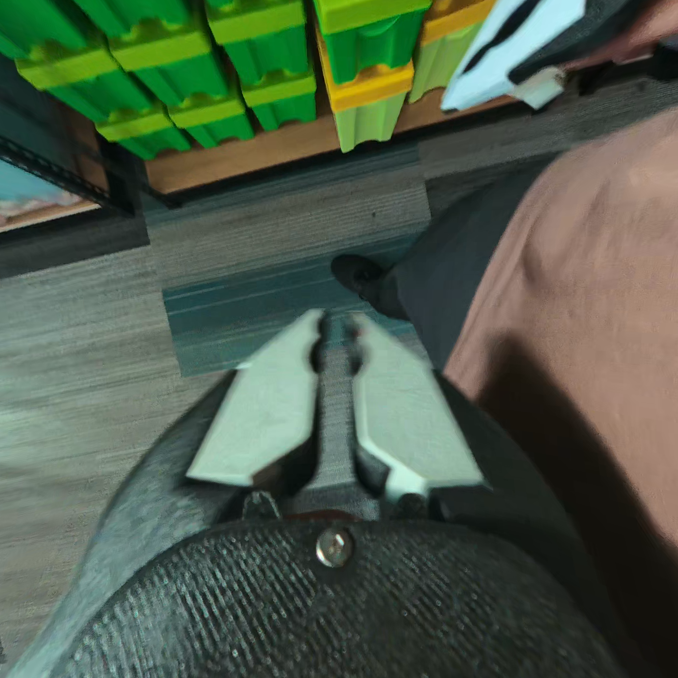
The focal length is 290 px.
1. Say the depth of the point at x=224, y=540. Measure in mm. Digits only.
50
2. please estimate depth for the point at x=123, y=370
Measure in mm. Digits only.
1007
3. Check which of the point at x=44, y=617 and the point at x=377, y=415 is farther from the camera.
point at x=44, y=617
4. Tell me the distance from the viewpoint to the point at x=291, y=118. Measure in mm. Digits only.
829
5. What's the distance to the point at x=487, y=96 from the camera position? Measure in mm. Digits only.
212
6. Distance of the point at x=323, y=466 from camera < 2000mm? (Y/N)
Y
7. What distance is there between the point at x=291, y=118 and the point at x=377, y=415? Measure in mm. Digits only.
995
